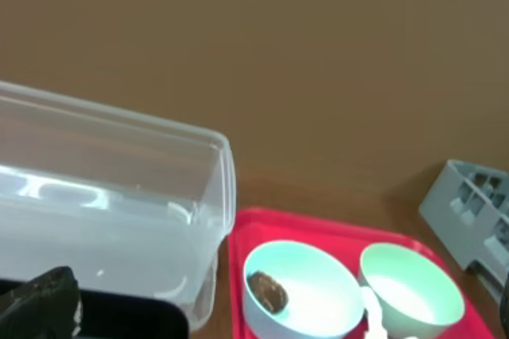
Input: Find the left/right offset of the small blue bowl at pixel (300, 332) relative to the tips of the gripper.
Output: Right by 0.6 cm
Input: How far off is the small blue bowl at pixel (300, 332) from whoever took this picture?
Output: Approx. 35.6 cm
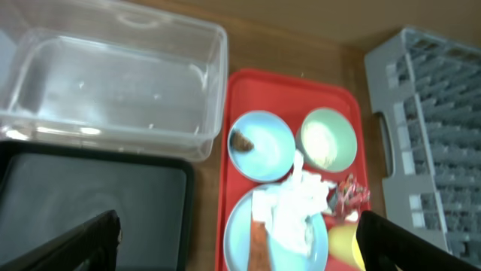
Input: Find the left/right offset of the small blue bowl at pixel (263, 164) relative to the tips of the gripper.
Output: Right by 4.1 cm
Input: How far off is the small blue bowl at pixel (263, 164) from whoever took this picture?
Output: Approx. 44.3 cm
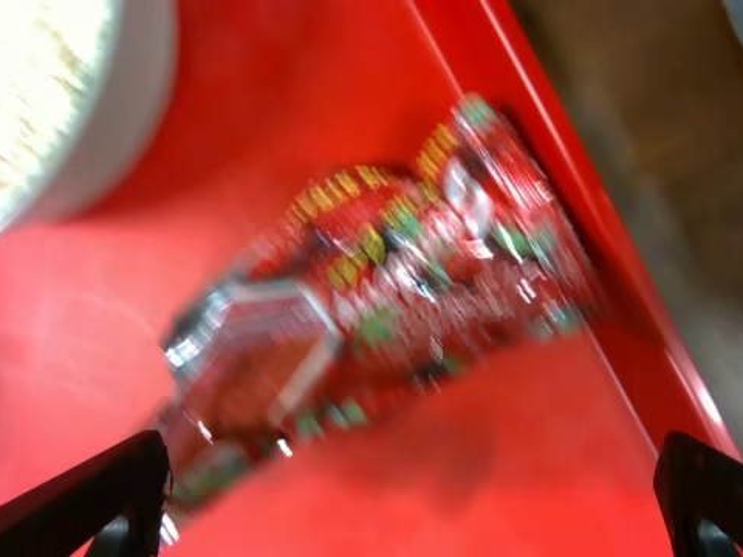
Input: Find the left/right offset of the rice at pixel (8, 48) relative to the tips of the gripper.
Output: Left by 8.9 cm
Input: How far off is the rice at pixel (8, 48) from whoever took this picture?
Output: Approx. 10.9 cm
